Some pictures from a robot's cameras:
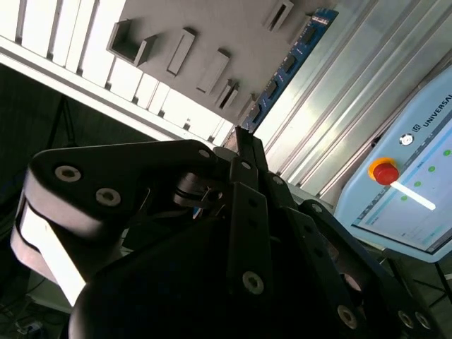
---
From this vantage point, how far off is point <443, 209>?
I'd say 42.5 centimeters.
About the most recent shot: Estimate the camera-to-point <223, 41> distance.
33.5 centimeters from the camera.
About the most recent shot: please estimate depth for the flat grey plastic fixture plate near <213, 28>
Depth: 32.9 centimeters.
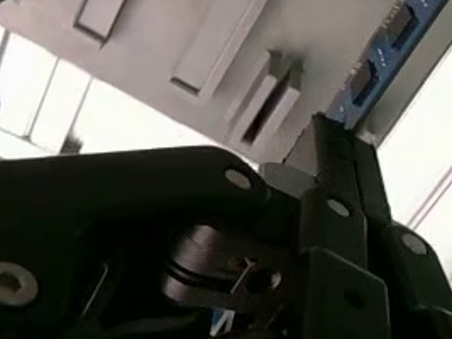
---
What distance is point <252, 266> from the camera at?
10.9 centimeters, roughly.
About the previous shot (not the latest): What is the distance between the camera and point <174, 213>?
I'd estimate 10.6 centimeters.
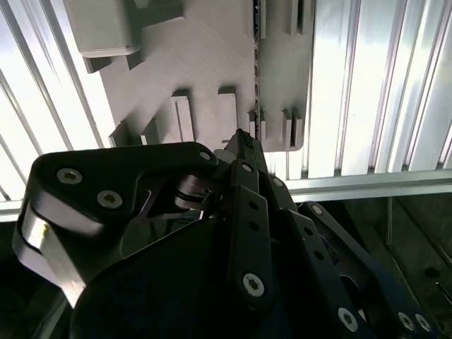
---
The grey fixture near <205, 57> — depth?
It's 26.5 centimeters away.
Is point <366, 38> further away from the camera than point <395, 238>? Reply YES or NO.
NO
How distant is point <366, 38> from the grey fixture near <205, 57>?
Around 15.1 centimeters.
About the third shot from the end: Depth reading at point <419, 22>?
I'd estimate 32.1 centimeters.
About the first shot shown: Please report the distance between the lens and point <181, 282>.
I'd estimate 6.4 centimeters.
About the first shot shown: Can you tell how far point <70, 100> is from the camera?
Approximately 120.6 centimeters.
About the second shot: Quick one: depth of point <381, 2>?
I'd estimate 26.5 centimeters.
